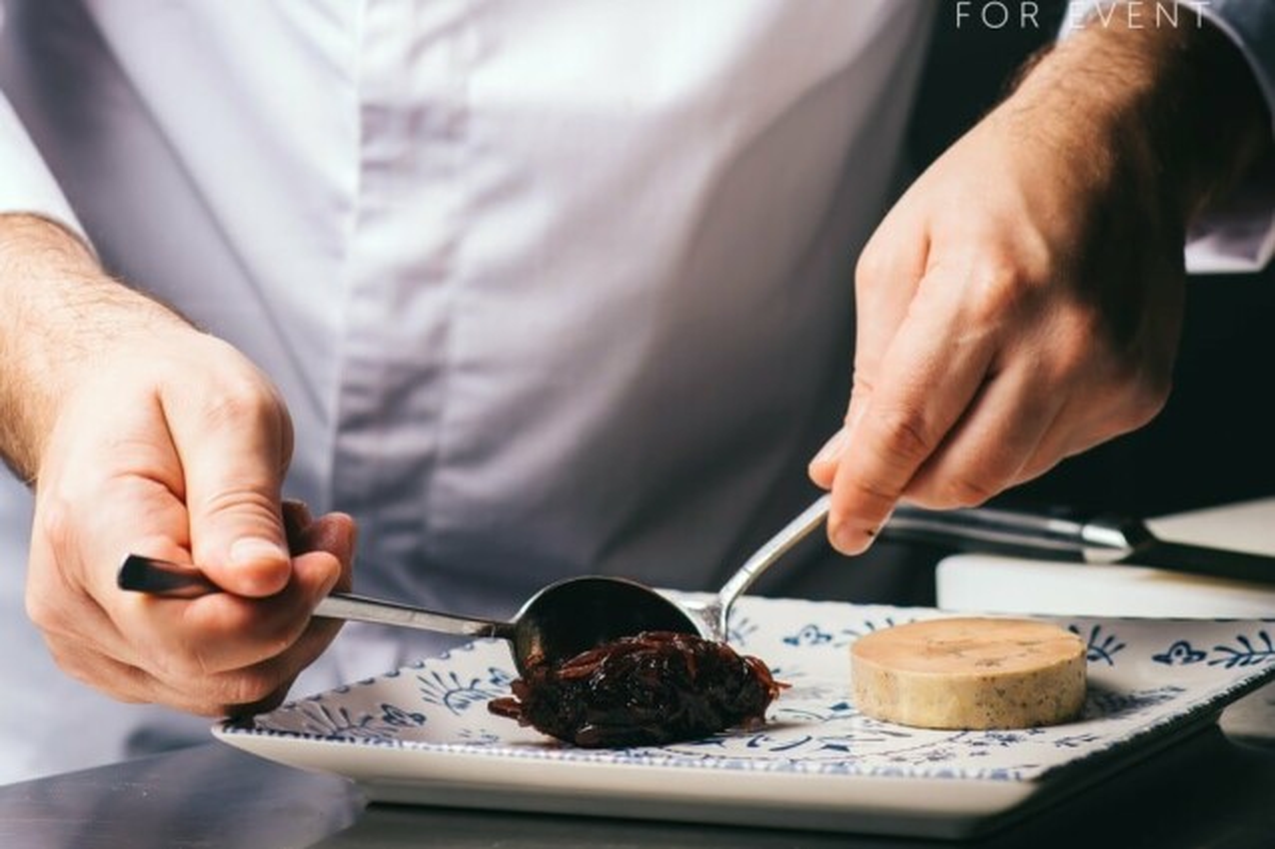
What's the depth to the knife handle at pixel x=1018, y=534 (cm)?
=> It's about 84.6 centimeters away.
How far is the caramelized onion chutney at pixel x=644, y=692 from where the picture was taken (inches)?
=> About 26.4 inches.
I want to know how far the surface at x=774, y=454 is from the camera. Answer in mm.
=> Looks like 877 millimeters.
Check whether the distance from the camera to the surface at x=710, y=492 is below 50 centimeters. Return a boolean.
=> False
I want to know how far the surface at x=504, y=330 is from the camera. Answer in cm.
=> Its depth is about 83.1 centimeters.
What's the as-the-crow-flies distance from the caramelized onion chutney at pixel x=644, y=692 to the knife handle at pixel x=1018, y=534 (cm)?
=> The distance is about 20.9 centimeters.
